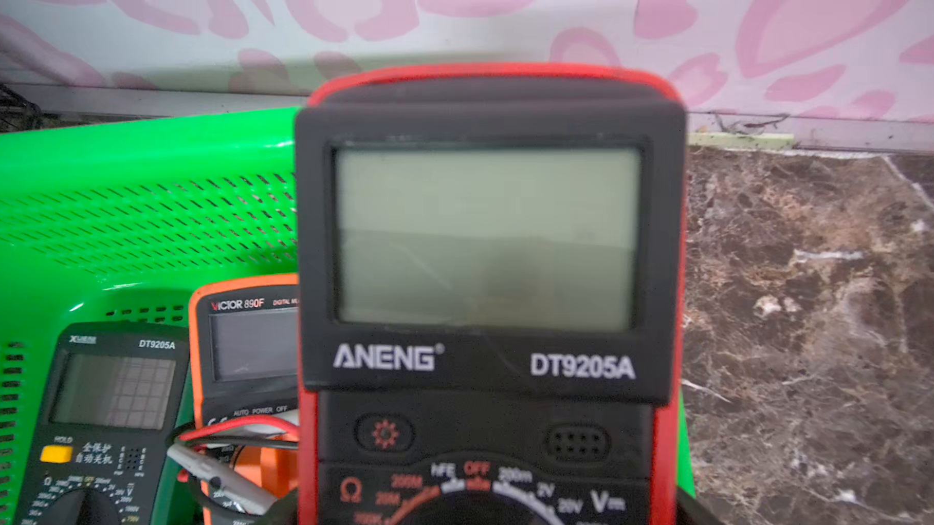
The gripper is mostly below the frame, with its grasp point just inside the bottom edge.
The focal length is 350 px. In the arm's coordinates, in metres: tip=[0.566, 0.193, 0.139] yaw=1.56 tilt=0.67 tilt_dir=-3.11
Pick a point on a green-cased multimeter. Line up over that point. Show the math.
Green-cased multimeter: at (102, 499)
Spot straight below the gripper: (492, 439)
Gap right in the image ≈ -0.199 m
Gap up in the image ≈ -0.024 m
Image right, in the arm's axes = (cos(yaw), sin(yaw)) = (cos(1.56), sin(1.56)) = (0.011, 1.000)
Image up, in the arm's axes = (-sin(yaw), cos(yaw)) = (-1.000, 0.011)
Move = gap right · image right + gap up · image up = -0.199 · (0.011, 1.000) + (-0.024) · (-1.000, 0.011) = (0.022, -0.199) m
Goal = tip + move = (0.566, 0.193) + (0.022, -0.199) = (0.588, -0.006) m
Distance to move = √(0.022² + (-0.199)²) = 0.200 m
Already lined up (within 0.02 m)? 0.200 ≥ 0.02, so no
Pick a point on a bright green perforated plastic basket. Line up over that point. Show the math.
Bright green perforated plastic basket: at (140, 210)
Spot straight below the gripper: (492, 439)
Gap right in the image ≈ -0.164 m
Gap up in the image ≈ 0.103 m
Image right, in the arm's axes = (cos(yaw), sin(yaw)) = (cos(1.56), sin(1.56)) = (0.011, 1.000)
Image up, in the arm's axes = (-sin(yaw), cos(yaw)) = (-1.000, 0.011)
Move = gap right · image right + gap up · image up = -0.164 · (0.011, 1.000) + 0.103 · (-1.000, 0.011) = (-0.105, -0.163) m
Goal = tip + move = (0.566, 0.193) + (-0.105, -0.163) = (0.461, 0.030) m
Distance to move = √((-0.105)² + (-0.163)²) = 0.194 m
Already lined up (within 0.02 m)? 0.194 ≥ 0.02, so no
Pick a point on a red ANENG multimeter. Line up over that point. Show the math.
Red ANENG multimeter: at (493, 183)
Spot straight below the gripper: (492, 439)
Gap right in the image ≈ 0.002 m
Gap up in the image ≈ 0.067 m
Image right, in the arm's axes = (cos(yaw), sin(yaw)) = (cos(1.56), sin(1.56)) = (0.011, 1.000)
Image up, in the arm's axes = (-sin(yaw), cos(yaw)) = (-1.000, 0.011)
Move = gap right · image right + gap up · image up = 0.002 · (0.011, 1.000) + 0.067 · (-1.000, 0.011) = (-0.067, 0.003) m
Goal = tip + move = (0.566, 0.193) + (-0.067, 0.003) = (0.499, 0.196) m
Distance to move = √((-0.067)² + 0.003²) = 0.067 m
Already lined up (within 0.02 m)? 0.067 ≥ 0.02, so no
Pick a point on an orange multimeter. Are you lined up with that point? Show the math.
Orange multimeter: at (242, 313)
Spot straight below the gripper: (492, 439)
Gap right in the image ≈ -0.124 m
Gap up in the image ≈ 0.062 m
Image right, in the arm's axes = (cos(yaw), sin(yaw)) = (cos(1.56), sin(1.56)) = (0.011, 1.000)
Image up, in the arm's axes = (-sin(yaw), cos(yaw)) = (-1.000, 0.011)
Move = gap right · image right + gap up · image up = -0.124 · (0.011, 1.000) + 0.062 · (-1.000, 0.011) = (-0.063, -0.123) m
Goal = tip + move = (0.566, 0.193) + (-0.063, -0.123) = (0.503, 0.070) m
Distance to move = √((-0.063)² + (-0.123)²) = 0.138 m
Lined up (within 0.02 m)? 0.138 ≥ 0.02, so no
